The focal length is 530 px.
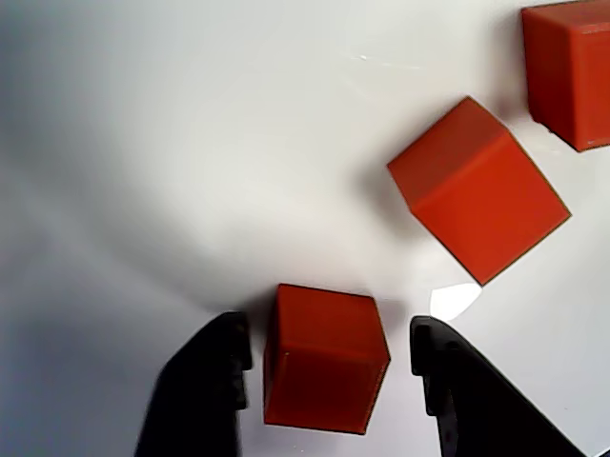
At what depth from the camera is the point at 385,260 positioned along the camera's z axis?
113 mm

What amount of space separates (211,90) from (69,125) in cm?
3.3

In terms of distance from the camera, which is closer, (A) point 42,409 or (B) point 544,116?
(B) point 544,116

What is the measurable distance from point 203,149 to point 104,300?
0.046 m

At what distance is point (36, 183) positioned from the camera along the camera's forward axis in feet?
0.324

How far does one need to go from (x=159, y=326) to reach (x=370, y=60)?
0.253 feet

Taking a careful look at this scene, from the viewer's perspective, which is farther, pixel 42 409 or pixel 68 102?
pixel 42 409

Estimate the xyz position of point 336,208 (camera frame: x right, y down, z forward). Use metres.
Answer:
(-0.001, -0.003, 0.107)

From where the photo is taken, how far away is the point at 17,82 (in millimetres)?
88

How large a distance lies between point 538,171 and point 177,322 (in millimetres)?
86

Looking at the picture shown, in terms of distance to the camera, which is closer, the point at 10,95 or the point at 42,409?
the point at 10,95

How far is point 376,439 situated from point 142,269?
3.13 inches

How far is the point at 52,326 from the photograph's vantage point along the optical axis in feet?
0.377

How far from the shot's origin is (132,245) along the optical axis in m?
0.107

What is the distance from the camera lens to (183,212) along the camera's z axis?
0.345ft

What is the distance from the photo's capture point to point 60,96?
0.299ft

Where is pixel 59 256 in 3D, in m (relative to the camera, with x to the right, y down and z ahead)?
(-0.067, 0.007, 0.107)

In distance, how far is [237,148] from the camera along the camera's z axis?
10.0 cm

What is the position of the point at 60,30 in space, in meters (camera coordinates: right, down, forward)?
(-0.058, -0.040, 0.085)

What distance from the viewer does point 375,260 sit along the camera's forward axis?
11.3cm

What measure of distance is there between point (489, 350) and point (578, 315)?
0.026m
